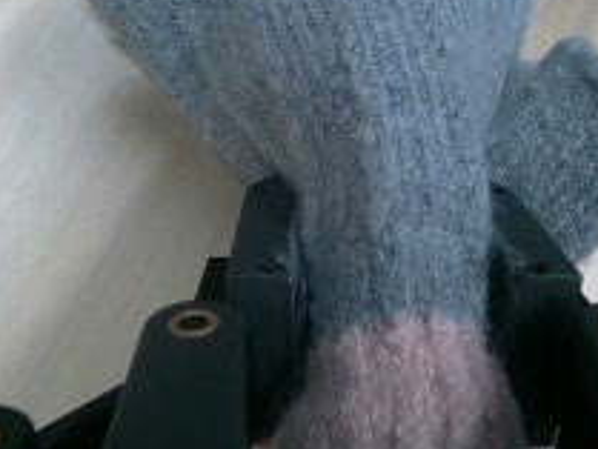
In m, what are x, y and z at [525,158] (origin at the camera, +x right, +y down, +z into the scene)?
(0.038, -0.011, 0.103)

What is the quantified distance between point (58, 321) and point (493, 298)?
0.096m

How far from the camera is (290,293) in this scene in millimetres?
80

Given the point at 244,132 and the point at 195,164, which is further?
the point at 195,164

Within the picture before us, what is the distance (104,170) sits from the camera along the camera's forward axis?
147 millimetres

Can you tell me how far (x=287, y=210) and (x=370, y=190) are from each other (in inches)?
0.54

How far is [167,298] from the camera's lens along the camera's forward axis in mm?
143

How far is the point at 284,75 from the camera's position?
0.088 meters

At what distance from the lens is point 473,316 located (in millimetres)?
79

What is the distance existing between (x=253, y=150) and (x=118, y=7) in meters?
0.031

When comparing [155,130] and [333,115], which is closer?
[333,115]

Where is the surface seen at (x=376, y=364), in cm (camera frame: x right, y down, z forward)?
(0.9, 1.7, 7.5)

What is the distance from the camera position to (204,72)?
9.4 centimetres

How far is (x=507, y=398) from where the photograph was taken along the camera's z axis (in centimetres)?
7.7

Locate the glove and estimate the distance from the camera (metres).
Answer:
[359, 58], 0.086 metres

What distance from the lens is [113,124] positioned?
0.150 metres

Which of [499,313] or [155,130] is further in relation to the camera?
[155,130]

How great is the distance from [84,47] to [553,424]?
13.3cm
